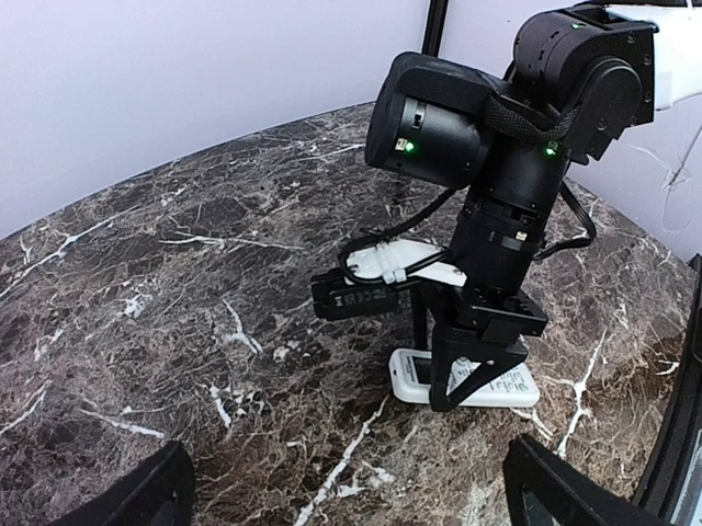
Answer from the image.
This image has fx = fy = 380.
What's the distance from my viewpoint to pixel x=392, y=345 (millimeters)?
It's 334 millimeters away.
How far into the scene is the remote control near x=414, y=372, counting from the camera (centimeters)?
Roughly 27.3 centimeters.
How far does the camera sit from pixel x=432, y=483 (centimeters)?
Approximately 24.6 centimeters.
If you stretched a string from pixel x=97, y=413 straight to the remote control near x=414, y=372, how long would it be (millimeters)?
~266 millimeters
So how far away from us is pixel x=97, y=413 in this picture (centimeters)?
Depth: 25.5 centimeters.
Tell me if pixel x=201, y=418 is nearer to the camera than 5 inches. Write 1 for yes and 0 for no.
0
